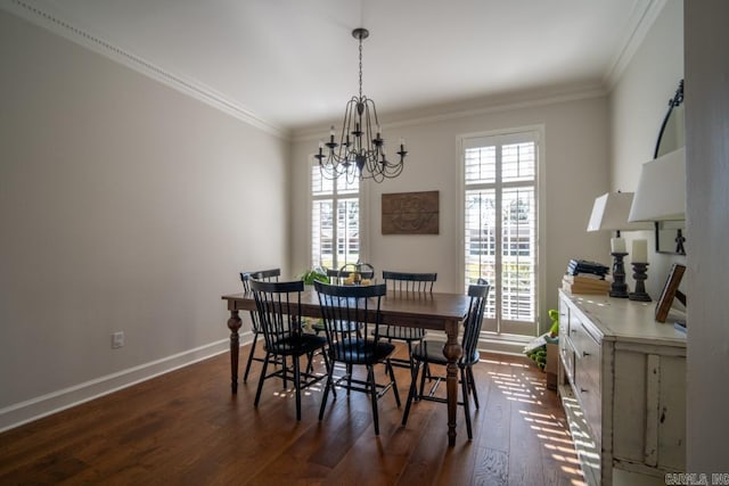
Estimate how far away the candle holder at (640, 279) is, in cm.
202.7
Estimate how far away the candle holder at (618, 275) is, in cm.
214.5
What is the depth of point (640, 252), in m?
2.02
